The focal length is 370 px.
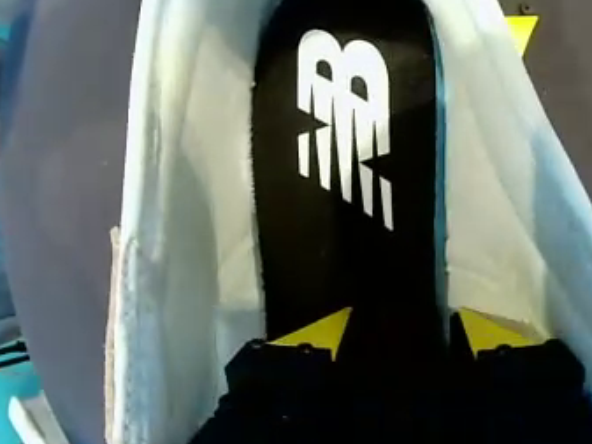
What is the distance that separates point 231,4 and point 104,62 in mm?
169

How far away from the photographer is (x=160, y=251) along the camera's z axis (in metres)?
0.083

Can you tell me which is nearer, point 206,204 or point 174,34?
point 174,34

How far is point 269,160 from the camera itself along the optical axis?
11.3 centimetres

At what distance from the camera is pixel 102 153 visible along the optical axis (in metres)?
0.207

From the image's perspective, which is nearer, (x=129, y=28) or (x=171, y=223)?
(x=171, y=223)

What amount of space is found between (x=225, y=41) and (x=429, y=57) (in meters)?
0.057

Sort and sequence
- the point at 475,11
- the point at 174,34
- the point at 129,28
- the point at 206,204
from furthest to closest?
the point at 129,28
the point at 206,204
the point at 174,34
the point at 475,11

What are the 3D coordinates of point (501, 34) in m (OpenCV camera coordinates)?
(0.035, -0.033, 0.052)

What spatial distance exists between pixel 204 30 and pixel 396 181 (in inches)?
2.60

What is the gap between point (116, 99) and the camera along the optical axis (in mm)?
200

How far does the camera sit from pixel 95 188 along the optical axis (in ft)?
0.697

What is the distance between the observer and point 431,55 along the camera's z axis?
0.086 m

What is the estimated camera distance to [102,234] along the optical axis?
0.213 m

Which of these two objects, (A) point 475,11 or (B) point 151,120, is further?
(B) point 151,120

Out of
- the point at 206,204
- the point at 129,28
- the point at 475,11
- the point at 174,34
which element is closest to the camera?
the point at 475,11

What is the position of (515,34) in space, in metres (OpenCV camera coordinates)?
(0.057, -0.051, 0.077)

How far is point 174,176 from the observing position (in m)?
0.087

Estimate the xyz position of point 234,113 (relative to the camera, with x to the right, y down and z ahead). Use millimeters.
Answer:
(-19, -31, 106)

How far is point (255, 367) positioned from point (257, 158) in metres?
0.062

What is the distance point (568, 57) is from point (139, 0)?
24.1cm

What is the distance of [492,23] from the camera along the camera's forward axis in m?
0.051

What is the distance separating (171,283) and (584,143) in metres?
0.149
